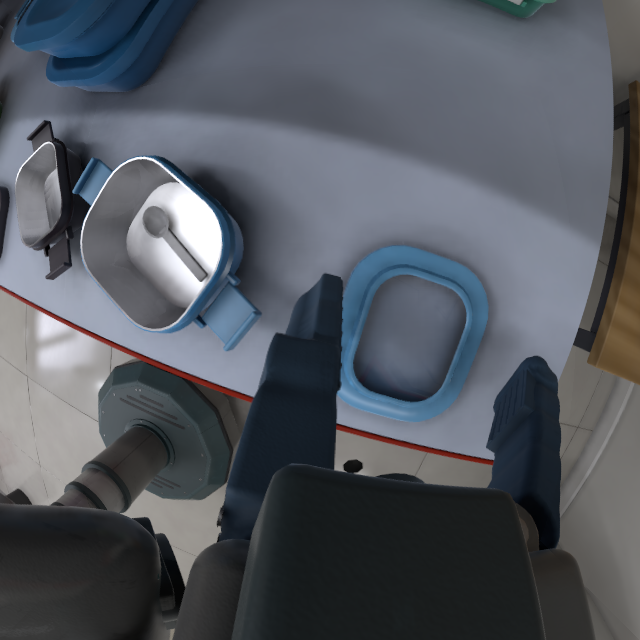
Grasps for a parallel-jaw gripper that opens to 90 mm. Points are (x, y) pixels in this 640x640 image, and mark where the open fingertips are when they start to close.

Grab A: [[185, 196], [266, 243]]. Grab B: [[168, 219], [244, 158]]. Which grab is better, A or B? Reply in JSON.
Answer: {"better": "B", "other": "finger_hits_object"}

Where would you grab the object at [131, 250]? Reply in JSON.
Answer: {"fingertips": [[175, 335], [250, 204]]}

